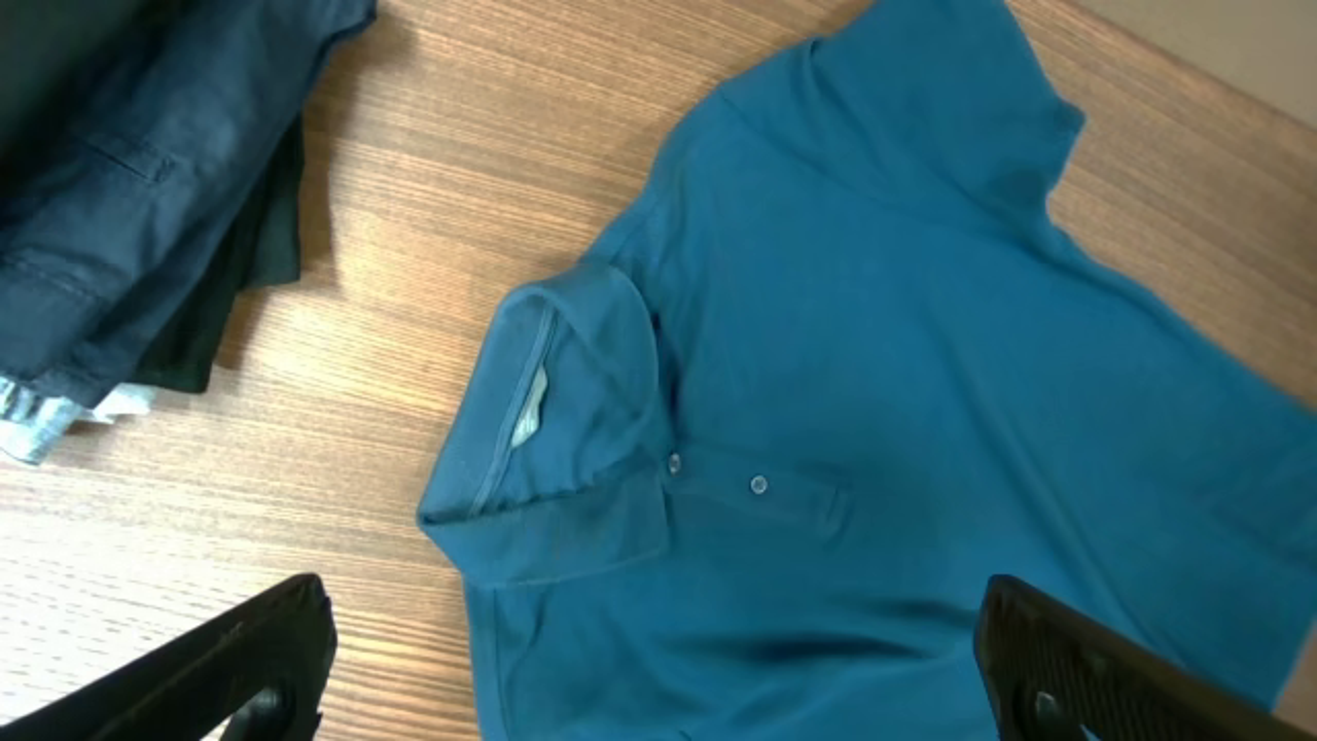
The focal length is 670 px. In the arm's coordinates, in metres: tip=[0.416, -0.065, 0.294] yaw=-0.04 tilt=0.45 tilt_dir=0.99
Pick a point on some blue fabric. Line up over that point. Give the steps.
Blue fabric: pixel (879, 410)
Where the gripper would land: (532, 394)
Offset right in the image ≈ 0.229 m
Offset up in the image ≈ -0.016 m
Image right, in the arm's axes = (cos(yaw), sin(yaw)) = (cos(-0.04), sin(-0.04)) = (0.999, -0.040)
Image up, in the arm's axes = (-sin(yaw), cos(yaw)) = (0.040, 0.999)
Move = offset right × image right + offset up × image up = 0.229 × (0.999, -0.040) + (-0.016) × (0.040, 0.999) = (0.228, -0.025) m
Target = tip + move = (0.416, -0.065) + (0.228, -0.025) = (0.644, -0.090) m
Length of the move = √(0.228² + (-0.025)²) = 0.229 m
Lined up before moving (within 0.02 m)? 0.229 ≥ 0.02, so no
